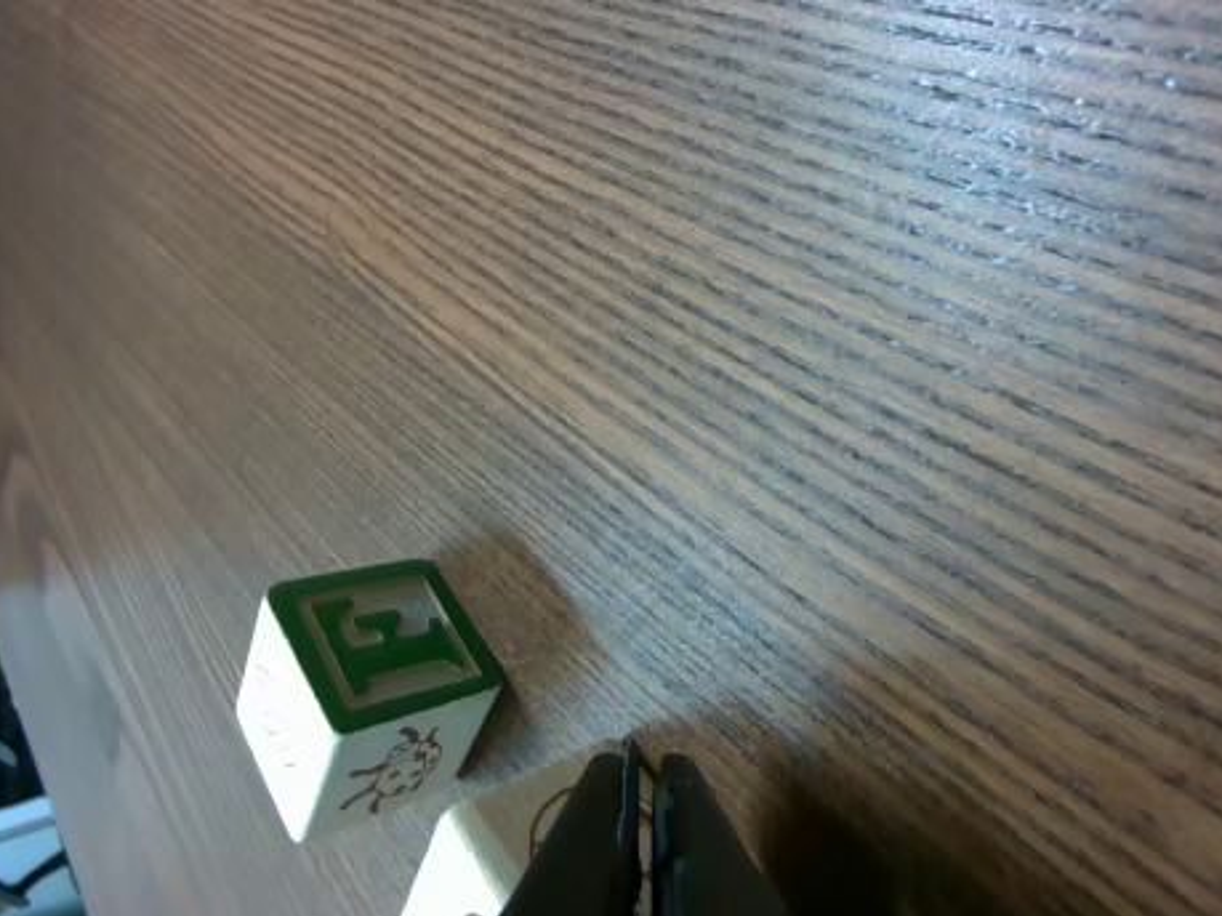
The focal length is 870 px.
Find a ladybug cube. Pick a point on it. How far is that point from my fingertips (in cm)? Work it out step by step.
Where the fingertips would meet: pixel (642, 794), depth ≈ 9.5 cm
Ladybug cube: pixel (371, 688), depth ≈ 12.7 cm
Ahead = object depth - fingertip depth = 12.7 - 9.5 = 3.2 cm
Right of the fingertips ≈ -4.0 cm
Down from the fingertips ≈ -0.4 cm
Straight-line distance = sqrt(ahead^2 + right^2 + down^2) = sqrt(3.2^2 + (-4.0)^2 + (-0.4)^2) = 5.1 cm
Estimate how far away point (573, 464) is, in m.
0.123
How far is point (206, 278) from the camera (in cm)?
21.7
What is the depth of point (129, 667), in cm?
31.6
